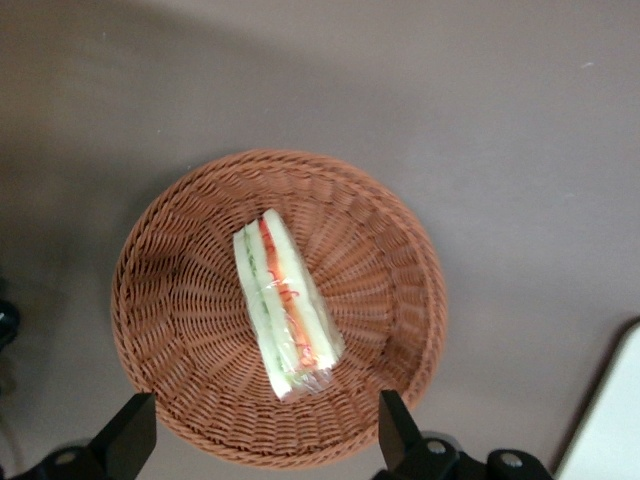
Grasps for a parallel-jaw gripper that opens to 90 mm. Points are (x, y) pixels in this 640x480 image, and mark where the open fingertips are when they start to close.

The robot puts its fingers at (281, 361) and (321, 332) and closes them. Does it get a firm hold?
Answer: No

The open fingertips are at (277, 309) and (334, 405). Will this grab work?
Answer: No

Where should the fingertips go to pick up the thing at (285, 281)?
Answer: [[266, 375], [337, 318]]

